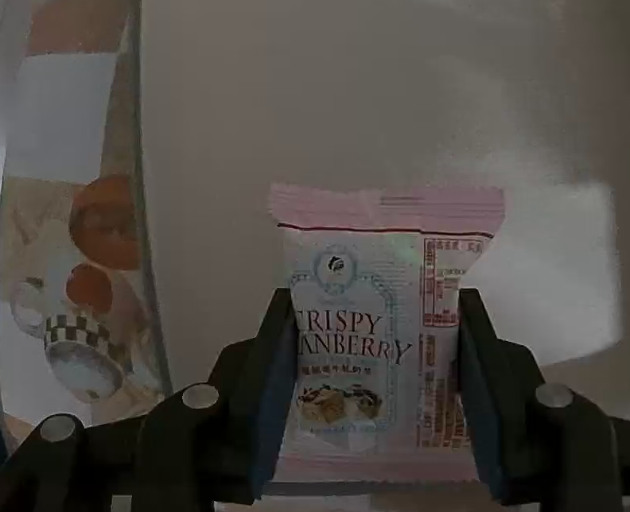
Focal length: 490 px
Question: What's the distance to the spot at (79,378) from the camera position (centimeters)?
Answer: 21.3 centimeters

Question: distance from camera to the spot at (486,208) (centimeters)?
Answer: 10.6 centimeters

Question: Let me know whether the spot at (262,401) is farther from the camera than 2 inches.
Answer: Yes

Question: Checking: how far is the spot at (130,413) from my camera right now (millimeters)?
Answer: 210 millimeters

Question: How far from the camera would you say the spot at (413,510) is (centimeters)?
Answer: 19.2 centimeters

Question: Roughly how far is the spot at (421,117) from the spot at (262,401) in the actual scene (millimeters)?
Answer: 133 millimeters

